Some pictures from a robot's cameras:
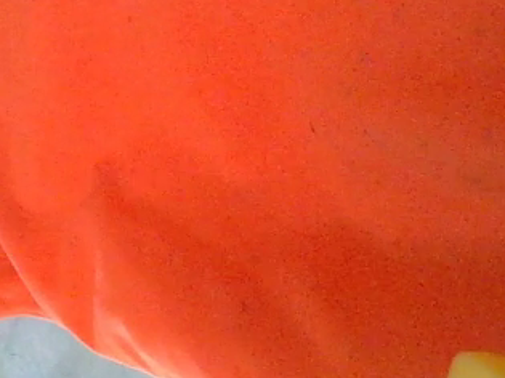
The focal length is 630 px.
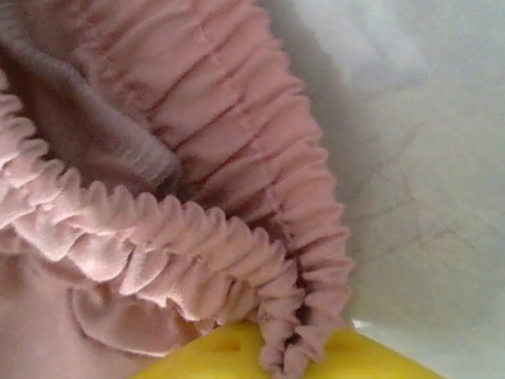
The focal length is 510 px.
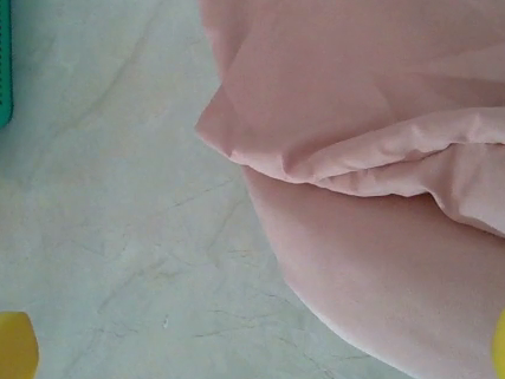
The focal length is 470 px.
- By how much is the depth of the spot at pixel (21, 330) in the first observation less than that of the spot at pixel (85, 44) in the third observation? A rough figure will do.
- 4in
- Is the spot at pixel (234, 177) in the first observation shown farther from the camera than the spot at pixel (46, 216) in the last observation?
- No
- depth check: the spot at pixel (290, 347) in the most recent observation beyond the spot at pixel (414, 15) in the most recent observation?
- Yes
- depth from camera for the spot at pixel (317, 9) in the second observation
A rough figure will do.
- Approximately 3in
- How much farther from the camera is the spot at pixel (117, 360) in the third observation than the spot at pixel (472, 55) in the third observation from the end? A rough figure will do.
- 10in
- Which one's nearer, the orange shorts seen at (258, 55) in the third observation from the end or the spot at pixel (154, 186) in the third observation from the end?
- The orange shorts seen at (258, 55) in the third observation from the end
